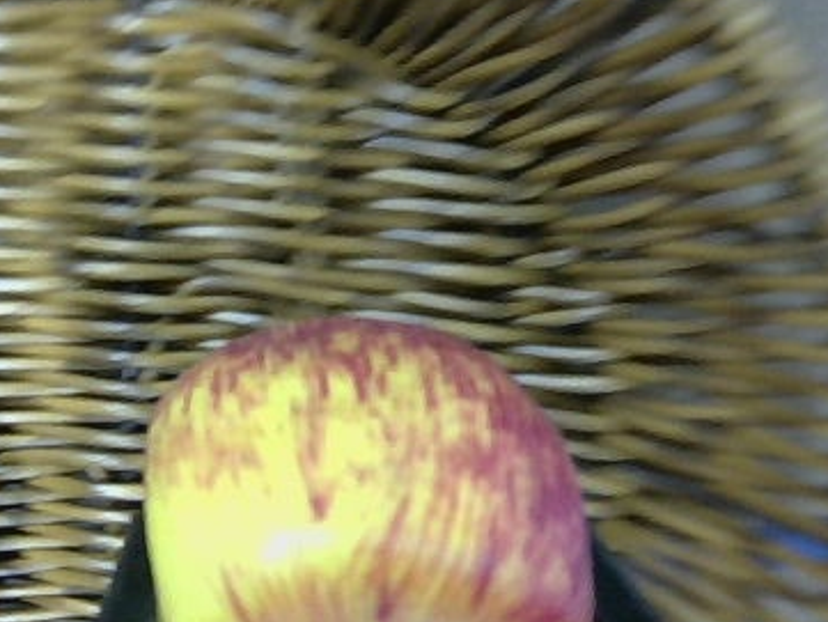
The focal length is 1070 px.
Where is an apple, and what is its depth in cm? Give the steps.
Location: (361, 529)
Edges: (150, 547), (588, 547)
Size in the image = 588 - 150 = 438 px
True size: about 5.1 cm
Distance from the camera = focal length * true size / size in the image = 1070 * 5.1 / 438 = 12.5 cm
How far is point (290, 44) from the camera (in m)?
0.197
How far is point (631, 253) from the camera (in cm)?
19.2
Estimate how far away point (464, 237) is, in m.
0.206
